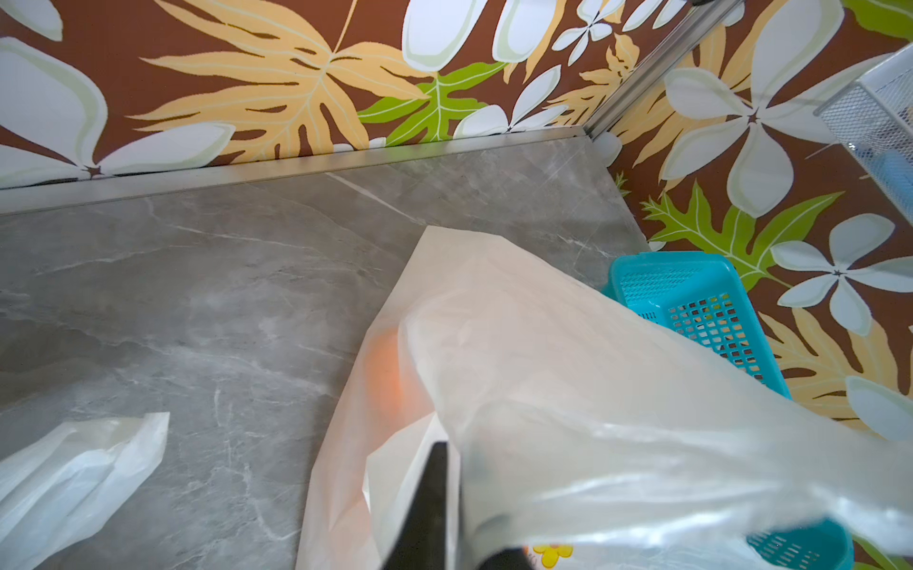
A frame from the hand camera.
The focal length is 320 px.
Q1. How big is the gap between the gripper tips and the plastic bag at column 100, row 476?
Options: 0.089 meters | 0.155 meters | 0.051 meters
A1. 0.155 meters

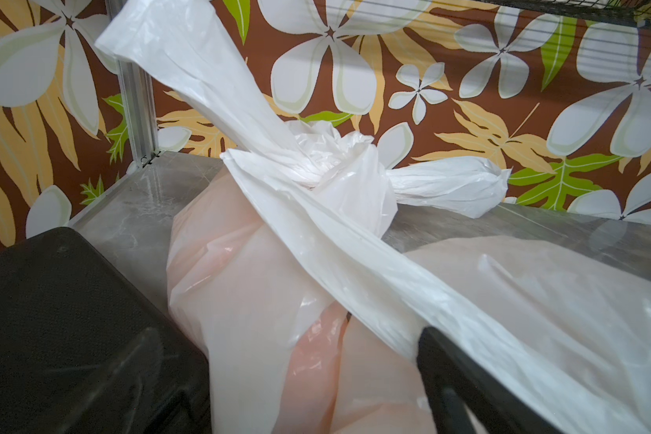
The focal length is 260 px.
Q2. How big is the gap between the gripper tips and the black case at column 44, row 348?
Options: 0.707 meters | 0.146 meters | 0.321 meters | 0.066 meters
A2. 0.146 meters

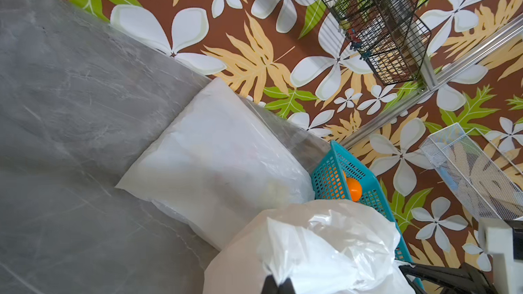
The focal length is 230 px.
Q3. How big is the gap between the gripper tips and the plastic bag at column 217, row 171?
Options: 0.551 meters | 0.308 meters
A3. 0.308 meters

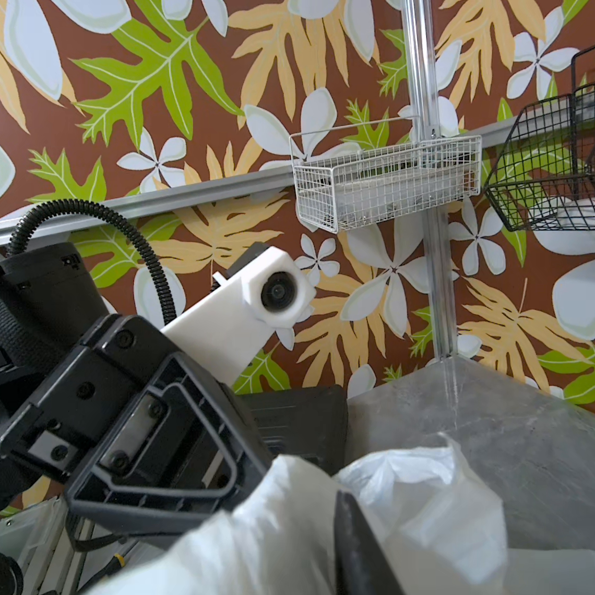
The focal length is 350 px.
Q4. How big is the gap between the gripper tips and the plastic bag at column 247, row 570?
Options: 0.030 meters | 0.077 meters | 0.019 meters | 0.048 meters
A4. 0.030 meters

